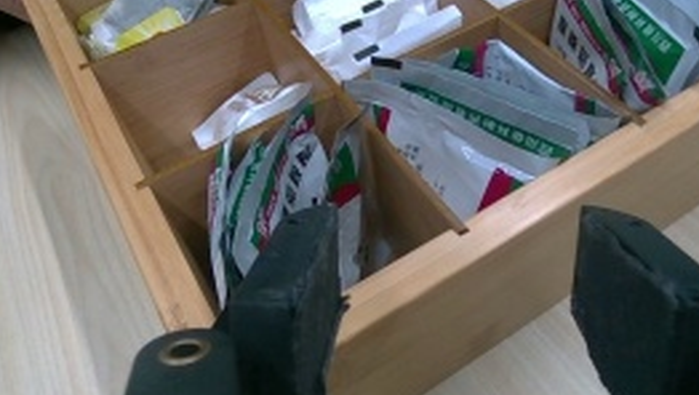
[request] Which sits closer to the camera, point (252,212) or point (422,393), in this frame?
[reply] point (252,212)
[request] Tell me how far into the scene point (81,97) sits, measured from the camera. Measure in centimetres.
[reply] 21.5
[request] Compute the norm of the vector from point (238,249) to point (81,97). Measure in centimetres.
[reply] 10.0
[request] What's the depth of point (238,249) in this frame (centimetres)?
[reply] 15.6
[request] What's the camera's distance to point (385,121) (centimetres)?
[reply] 20.2
